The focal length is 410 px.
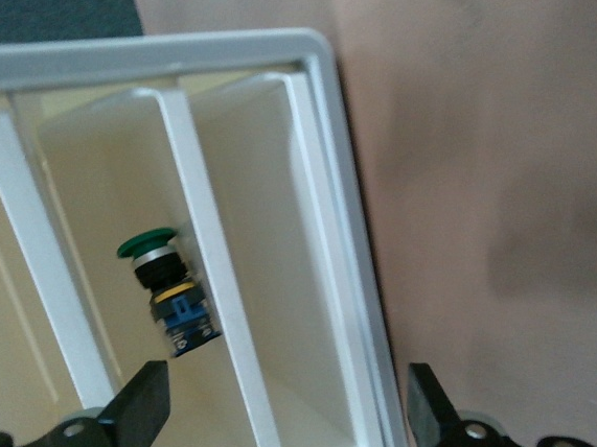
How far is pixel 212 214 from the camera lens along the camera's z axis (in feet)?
0.632

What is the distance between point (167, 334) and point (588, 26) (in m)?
0.238

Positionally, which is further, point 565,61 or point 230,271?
point 230,271

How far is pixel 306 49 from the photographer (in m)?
0.209

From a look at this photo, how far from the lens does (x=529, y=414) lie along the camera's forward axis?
17.1 cm

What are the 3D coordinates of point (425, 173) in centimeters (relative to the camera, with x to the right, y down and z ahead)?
(5.9, -2.3, 18.8)

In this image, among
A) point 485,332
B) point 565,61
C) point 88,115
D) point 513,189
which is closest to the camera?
point 565,61

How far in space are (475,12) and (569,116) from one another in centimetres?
5.3

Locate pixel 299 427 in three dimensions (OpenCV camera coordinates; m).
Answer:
(0.001, 0.164, 0.321)

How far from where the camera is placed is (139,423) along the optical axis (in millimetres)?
127

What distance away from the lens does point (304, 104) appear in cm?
22.0

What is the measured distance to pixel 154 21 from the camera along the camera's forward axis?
19.20 inches

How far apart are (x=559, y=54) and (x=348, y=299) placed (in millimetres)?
161

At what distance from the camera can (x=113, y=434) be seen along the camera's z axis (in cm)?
11.3

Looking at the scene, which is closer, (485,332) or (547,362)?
(547,362)

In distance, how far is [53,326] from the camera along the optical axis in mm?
160

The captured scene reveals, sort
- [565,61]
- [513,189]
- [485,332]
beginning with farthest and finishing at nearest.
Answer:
[485,332] > [513,189] > [565,61]

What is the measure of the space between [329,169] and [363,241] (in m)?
0.046

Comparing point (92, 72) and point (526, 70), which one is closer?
point (526, 70)

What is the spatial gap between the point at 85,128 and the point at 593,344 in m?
0.270

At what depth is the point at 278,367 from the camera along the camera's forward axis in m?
0.374

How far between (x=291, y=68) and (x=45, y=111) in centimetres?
11.6

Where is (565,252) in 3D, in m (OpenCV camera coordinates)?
(0.096, 0.010, 0.141)
